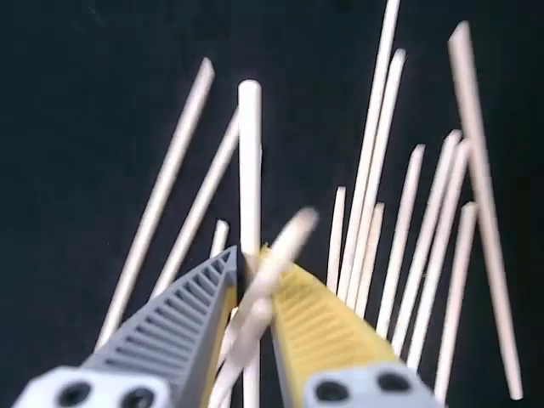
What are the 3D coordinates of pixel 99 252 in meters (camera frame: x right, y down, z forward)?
(-0.101, 0.033, 0.240)

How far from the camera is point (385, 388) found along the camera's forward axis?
0.077m

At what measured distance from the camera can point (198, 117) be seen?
0.755ft

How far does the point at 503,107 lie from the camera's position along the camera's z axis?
0.212 m

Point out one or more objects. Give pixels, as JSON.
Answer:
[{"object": "gripped chopsticks", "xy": [250, 153]}]

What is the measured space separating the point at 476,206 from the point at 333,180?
3.11 inches

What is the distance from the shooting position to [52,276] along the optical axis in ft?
0.799

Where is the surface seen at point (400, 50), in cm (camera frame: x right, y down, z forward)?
(7.7, -8.3, 21.6)

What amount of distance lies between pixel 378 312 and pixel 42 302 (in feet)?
0.676

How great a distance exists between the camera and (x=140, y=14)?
231 mm

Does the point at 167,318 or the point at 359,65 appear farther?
the point at 359,65

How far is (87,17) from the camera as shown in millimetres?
235

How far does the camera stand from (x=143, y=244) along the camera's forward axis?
0.235 m

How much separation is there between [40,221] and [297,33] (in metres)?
0.194

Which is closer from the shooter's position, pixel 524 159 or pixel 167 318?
pixel 167 318

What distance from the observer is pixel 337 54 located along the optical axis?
220 millimetres

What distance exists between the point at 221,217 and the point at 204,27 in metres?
0.112

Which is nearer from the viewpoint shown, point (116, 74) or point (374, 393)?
point (374, 393)
